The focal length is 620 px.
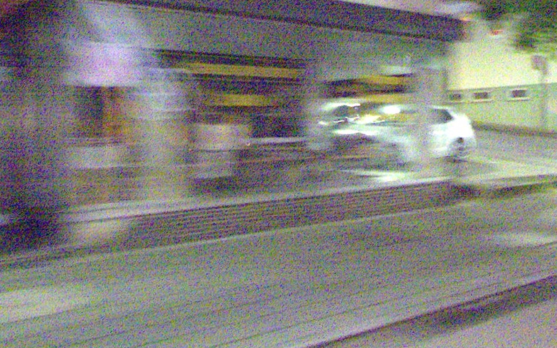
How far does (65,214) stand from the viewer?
23.3 feet

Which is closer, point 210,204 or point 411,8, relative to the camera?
point 210,204

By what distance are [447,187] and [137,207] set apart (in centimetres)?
542

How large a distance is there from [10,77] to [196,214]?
3.26 meters

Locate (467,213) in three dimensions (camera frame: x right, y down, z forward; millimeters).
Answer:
(2857, 564, 9330)

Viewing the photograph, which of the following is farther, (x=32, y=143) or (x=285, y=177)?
(x=285, y=177)

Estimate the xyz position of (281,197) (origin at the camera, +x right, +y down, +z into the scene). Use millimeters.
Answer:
(53, 297, 8409)

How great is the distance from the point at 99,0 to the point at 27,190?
114 inches

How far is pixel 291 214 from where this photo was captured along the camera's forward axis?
8.51 m

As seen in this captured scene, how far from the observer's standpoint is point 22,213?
27.8 ft

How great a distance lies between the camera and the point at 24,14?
7.83m

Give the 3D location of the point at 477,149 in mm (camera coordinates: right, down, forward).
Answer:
(5733, -678, 17611)

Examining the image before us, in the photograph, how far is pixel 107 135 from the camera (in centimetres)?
720

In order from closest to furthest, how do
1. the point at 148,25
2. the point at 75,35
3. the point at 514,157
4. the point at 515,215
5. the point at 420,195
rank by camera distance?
the point at 75,35, the point at 148,25, the point at 515,215, the point at 420,195, the point at 514,157

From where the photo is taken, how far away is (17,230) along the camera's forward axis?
8.13 metres

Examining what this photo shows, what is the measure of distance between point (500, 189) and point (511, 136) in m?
11.4

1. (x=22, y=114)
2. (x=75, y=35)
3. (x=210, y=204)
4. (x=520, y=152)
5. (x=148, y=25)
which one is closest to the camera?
(x=75, y=35)

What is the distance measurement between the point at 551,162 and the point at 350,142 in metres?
7.67

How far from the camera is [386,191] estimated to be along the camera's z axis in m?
9.54

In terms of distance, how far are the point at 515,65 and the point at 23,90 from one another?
24.2 meters

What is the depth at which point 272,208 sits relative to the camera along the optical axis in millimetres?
8287

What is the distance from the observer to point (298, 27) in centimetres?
857
